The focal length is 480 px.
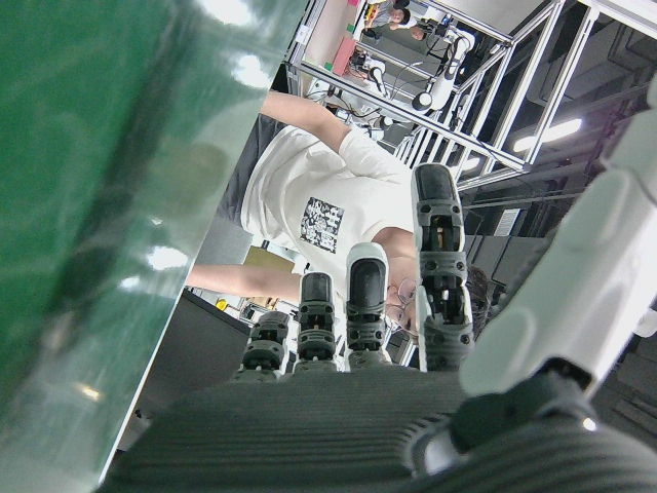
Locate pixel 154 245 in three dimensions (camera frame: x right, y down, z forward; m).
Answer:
(-0.058, -0.001, 0.156)

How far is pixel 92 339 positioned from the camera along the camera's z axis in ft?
0.468

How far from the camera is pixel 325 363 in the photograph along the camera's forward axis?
213mm

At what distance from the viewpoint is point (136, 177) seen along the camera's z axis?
4.86 inches

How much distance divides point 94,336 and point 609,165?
0.140 meters

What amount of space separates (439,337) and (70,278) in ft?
0.424

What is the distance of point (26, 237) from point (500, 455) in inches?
3.78

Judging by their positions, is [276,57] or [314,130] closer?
[276,57]

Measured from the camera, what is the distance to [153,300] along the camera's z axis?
7.09 inches

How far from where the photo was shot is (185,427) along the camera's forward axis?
103 millimetres

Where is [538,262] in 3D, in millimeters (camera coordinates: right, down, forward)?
(39, 2, 89)

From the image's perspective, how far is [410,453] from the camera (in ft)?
0.278

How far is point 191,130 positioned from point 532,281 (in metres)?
0.105

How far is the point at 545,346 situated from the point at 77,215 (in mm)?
100

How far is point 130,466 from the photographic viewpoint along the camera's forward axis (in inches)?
3.64

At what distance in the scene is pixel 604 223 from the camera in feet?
0.271

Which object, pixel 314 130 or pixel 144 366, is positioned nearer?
pixel 144 366

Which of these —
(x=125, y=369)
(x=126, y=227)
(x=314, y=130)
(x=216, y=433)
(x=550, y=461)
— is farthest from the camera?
(x=314, y=130)

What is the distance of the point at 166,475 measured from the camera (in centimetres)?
9.0

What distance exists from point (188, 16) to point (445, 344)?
0.140 m

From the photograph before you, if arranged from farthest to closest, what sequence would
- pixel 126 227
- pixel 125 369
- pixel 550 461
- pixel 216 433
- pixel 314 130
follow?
pixel 314 130, pixel 125 369, pixel 126 227, pixel 216 433, pixel 550 461

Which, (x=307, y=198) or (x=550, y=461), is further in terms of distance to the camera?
(x=307, y=198)

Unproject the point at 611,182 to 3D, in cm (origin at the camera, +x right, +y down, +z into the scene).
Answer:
(4.9, -1.2, 8.3)
